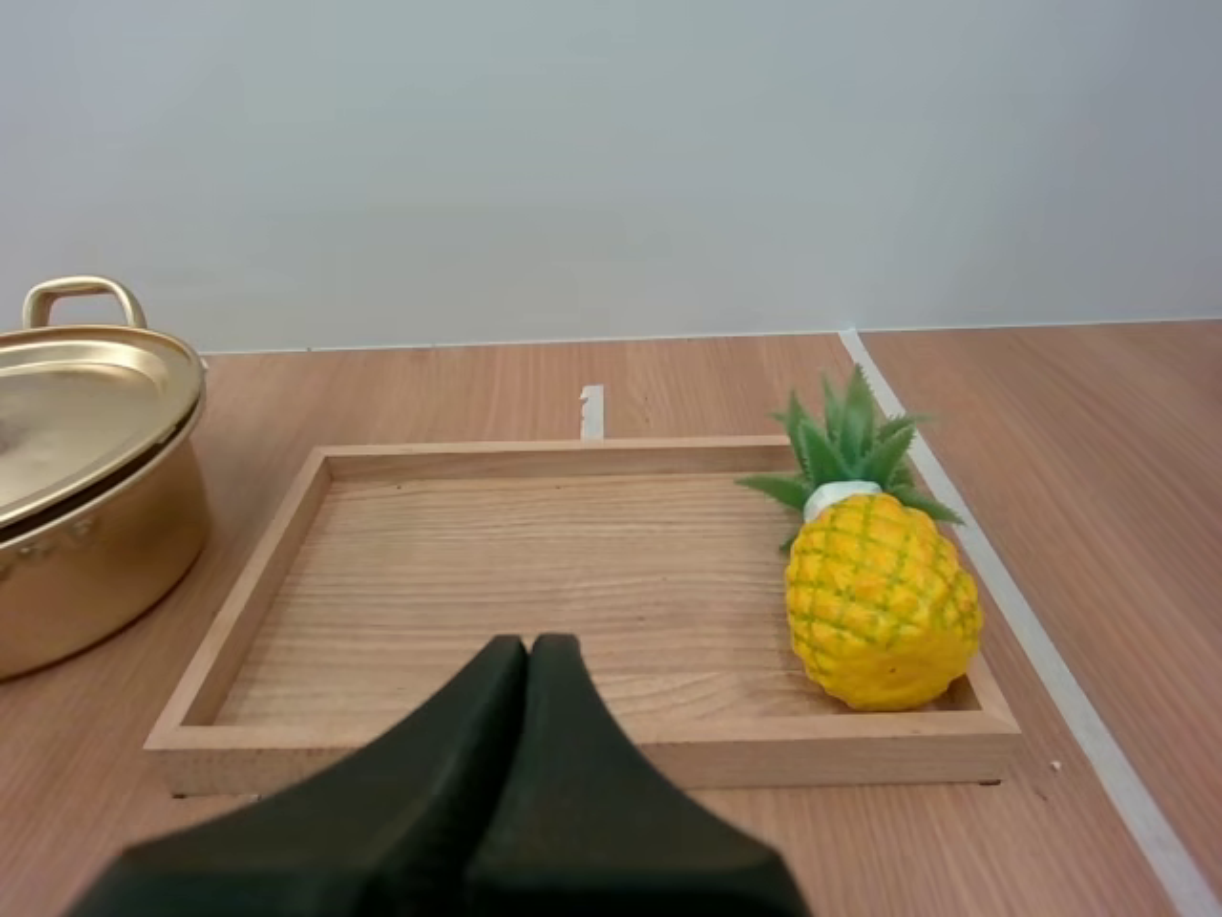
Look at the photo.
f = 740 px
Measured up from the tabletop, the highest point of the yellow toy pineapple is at 6.6 centimeters.
